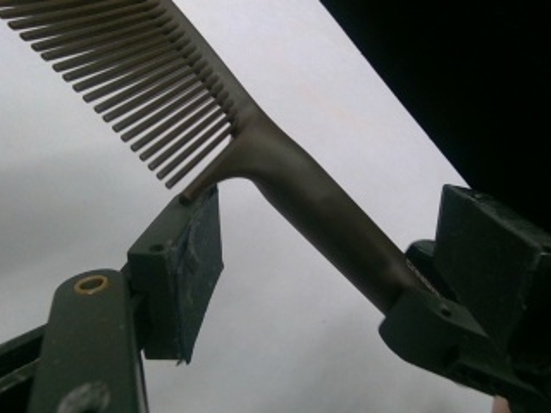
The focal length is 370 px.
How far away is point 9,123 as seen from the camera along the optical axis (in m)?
0.181

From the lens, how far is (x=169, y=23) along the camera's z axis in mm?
93

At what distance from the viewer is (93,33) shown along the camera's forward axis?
3.55 inches

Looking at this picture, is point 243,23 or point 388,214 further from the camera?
point 243,23

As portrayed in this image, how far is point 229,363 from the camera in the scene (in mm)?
176

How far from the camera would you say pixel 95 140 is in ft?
0.656

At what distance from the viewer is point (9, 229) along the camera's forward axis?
158 millimetres

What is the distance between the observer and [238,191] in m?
0.232

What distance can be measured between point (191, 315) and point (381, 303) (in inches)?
2.30

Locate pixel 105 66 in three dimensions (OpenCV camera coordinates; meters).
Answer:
(-0.041, -0.034, 0.091)

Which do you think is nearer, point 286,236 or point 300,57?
point 286,236

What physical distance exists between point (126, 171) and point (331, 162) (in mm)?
156

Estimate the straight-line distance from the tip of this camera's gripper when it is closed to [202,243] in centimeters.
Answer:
4.0

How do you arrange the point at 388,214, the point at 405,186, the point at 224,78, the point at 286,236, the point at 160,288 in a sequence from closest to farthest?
the point at 160,288 → the point at 224,78 → the point at 286,236 → the point at 388,214 → the point at 405,186

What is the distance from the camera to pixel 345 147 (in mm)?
314

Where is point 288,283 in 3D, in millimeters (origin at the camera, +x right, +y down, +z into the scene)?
(8, 44, 217)

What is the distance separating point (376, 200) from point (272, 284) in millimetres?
129

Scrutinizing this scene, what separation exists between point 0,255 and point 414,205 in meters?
0.287

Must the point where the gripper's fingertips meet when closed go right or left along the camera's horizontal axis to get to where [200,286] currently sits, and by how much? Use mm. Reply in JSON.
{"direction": "left", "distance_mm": 32}

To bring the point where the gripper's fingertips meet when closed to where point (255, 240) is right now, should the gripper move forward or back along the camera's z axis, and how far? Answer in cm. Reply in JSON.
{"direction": "forward", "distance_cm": 10.8}

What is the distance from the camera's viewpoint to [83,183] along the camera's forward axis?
0.185 meters

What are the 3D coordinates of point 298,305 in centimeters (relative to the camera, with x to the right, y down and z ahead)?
(1.4, 5.7, 21.3)

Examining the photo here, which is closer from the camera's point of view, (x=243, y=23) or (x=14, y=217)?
(x=14, y=217)

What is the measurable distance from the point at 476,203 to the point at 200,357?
13.7 cm

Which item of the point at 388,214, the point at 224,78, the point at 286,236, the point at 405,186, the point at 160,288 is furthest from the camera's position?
the point at 405,186

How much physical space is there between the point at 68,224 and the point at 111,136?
5.8 cm

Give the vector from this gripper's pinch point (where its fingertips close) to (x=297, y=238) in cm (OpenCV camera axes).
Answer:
(-0.1, 1.4, 12.5)
